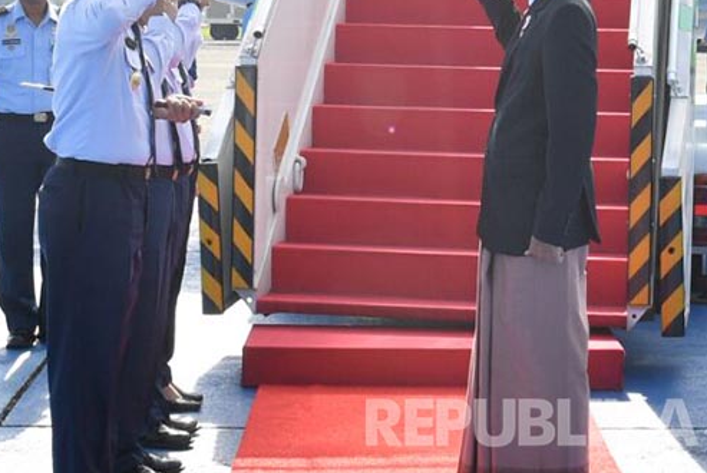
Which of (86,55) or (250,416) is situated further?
(250,416)

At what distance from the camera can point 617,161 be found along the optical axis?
22.2 feet

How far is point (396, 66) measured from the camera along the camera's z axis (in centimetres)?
742

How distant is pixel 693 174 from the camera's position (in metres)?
6.72

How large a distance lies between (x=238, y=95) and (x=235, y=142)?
187 mm

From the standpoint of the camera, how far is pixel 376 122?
7133mm

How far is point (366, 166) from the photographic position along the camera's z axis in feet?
22.6

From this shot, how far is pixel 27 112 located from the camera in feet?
21.1

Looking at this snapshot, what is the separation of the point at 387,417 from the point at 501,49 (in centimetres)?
264

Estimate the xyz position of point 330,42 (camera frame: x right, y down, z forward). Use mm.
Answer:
(-113, -953, 7517)

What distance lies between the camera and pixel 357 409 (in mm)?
5499

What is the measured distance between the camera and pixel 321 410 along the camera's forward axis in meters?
5.48

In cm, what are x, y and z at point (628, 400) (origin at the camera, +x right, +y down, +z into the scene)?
(101, 61, 572)

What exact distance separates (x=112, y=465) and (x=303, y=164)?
285 centimetres

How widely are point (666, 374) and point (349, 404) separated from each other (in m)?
1.38

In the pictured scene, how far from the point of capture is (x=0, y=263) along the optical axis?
6402 millimetres

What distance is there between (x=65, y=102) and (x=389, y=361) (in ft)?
6.80

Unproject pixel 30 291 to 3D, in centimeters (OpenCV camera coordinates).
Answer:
(-137, 24, 648)

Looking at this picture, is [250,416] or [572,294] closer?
[572,294]

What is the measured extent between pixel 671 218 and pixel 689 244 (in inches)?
16.7
